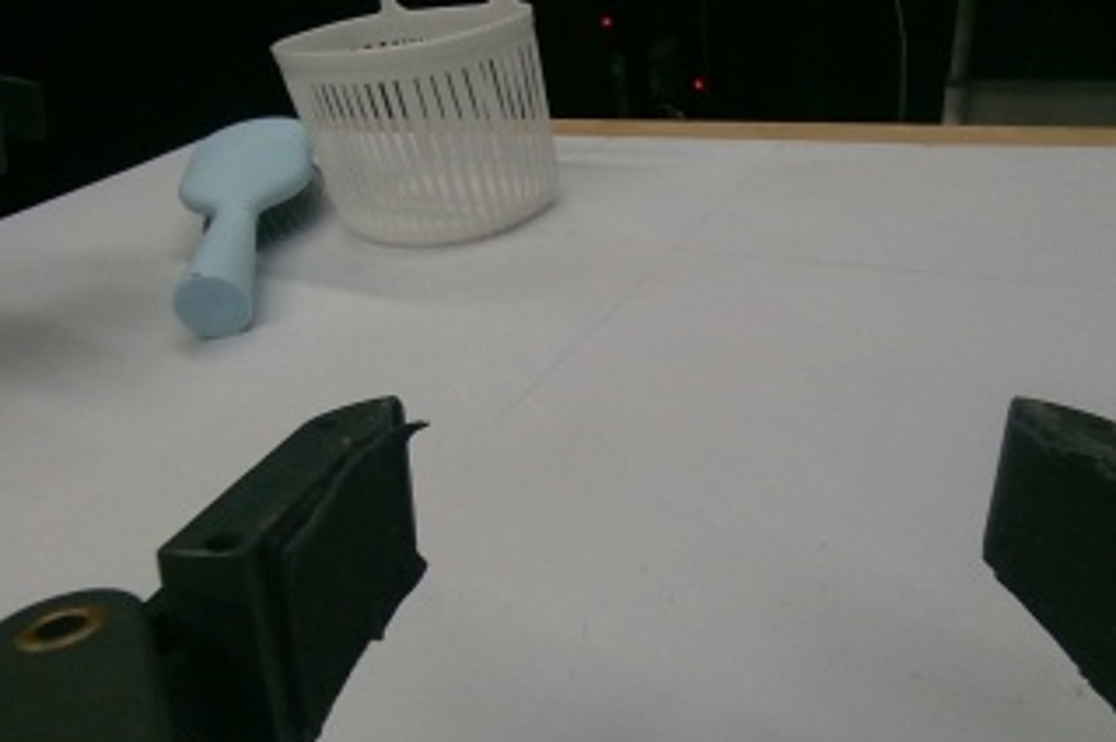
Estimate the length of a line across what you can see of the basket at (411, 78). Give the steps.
Physical size ≈ 11.3 cm
Edges: (311, 141), (542, 99)
Apparent size = √((542 − 311)² + (141 − 99)²) = 235 px
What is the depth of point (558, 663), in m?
0.173
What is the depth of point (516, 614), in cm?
18.5
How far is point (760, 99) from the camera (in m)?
1.868
